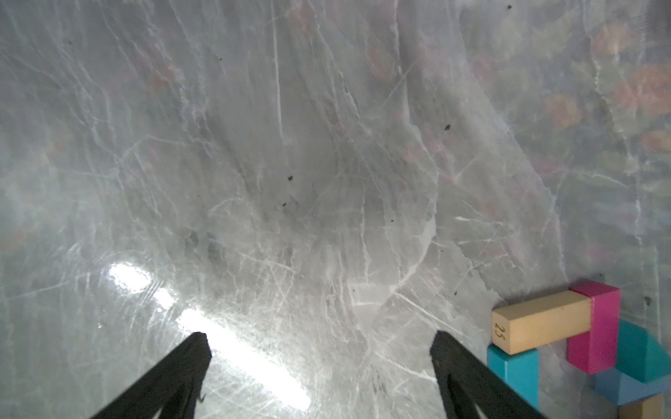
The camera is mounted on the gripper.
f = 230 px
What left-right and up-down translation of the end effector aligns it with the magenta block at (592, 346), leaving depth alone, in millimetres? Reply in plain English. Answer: The alignment correction needed for the magenta block at (592, 346) in the gripper frame is 202 mm right and 79 mm down.
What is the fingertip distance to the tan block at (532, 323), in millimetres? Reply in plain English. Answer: The gap between the jaw tips and the tan block at (532, 323) is about 161 mm.
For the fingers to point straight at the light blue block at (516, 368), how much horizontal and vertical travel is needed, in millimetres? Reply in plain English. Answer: The horizontal and vertical correction to target the light blue block at (516, 368) is 133 mm right and 79 mm down.
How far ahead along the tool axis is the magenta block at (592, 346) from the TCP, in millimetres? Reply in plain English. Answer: Along the gripper's pointing direction, the magenta block at (592, 346) lies ahead of the fingertips by 52 mm.
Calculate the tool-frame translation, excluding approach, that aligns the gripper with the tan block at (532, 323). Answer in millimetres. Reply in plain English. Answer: To center the tan block at (532, 323) on the tool axis, the gripper moves 144 mm right and 52 mm down.
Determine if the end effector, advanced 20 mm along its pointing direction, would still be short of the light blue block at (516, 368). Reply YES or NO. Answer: YES
